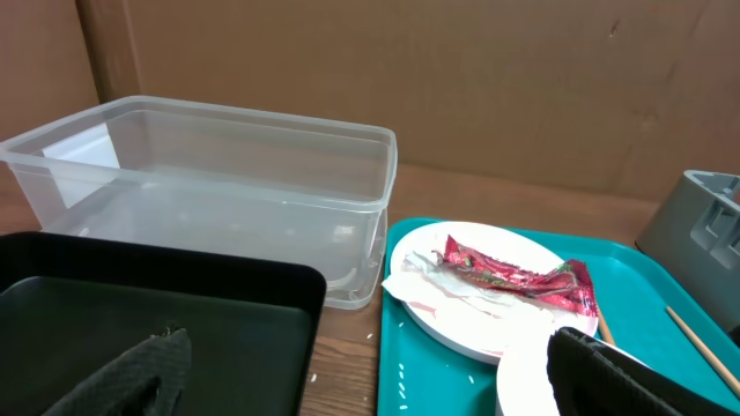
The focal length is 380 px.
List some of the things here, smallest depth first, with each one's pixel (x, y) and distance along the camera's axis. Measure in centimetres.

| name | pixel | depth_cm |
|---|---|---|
| teal tray | [419, 374] | 27.5 |
| black tray | [69, 306] | 29.2 |
| white napkin | [470, 316] | 29.8 |
| red candy wrapper | [569, 287] | 30.6 |
| wooden chopstick | [604, 329] | 32.7 |
| gray plastic container | [695, 233] | 39.5 |
| white plate | [501, 244] | 41.2 |
| clear plastic container | [316, 193] | 47.4 |

